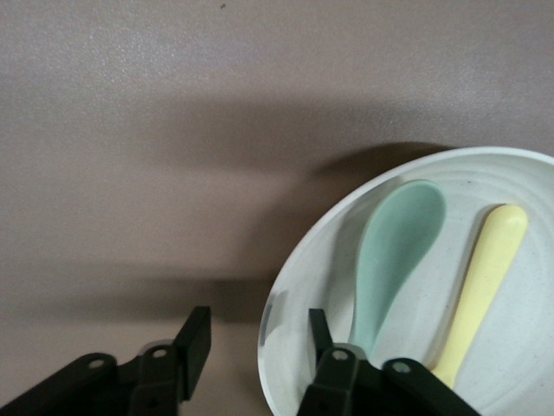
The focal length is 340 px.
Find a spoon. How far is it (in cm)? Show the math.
Pixel: (404, 224)
Opposite edges: (353, 317), (428, 181)
Size in the image = sqrt((428 - 353)^2 + (317 - 181)^2) = 155 px
True size: about 7.7 cm
Distance from the camera = focal length * true size / size in the image = 340 * 7.7 / 155 = 16.9 cm
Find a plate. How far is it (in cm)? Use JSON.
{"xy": [505, 379], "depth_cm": 21.4}
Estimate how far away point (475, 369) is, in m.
0.21
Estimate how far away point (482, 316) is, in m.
0.19
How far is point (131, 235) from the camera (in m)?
0.16
